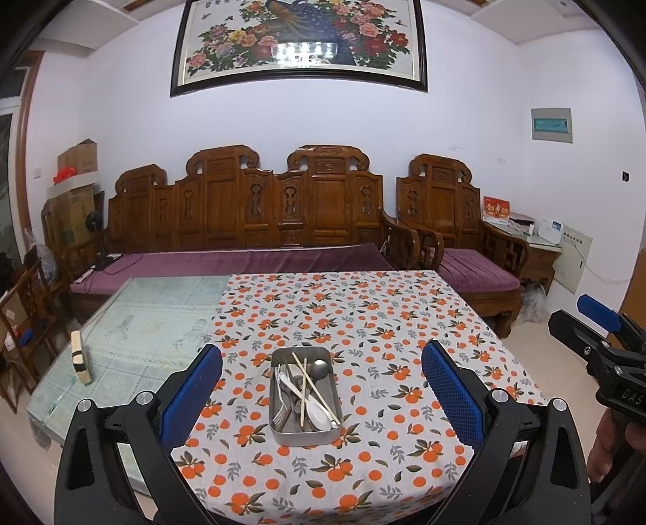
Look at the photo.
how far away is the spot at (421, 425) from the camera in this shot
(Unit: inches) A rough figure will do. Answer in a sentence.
The spot at (421, 425) appears at a camera distance of 15 inches.
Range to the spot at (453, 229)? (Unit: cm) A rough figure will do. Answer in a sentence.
The spot at (453, 229) sits 160 centimetres from the camera.
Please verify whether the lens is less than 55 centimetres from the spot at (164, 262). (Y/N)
N
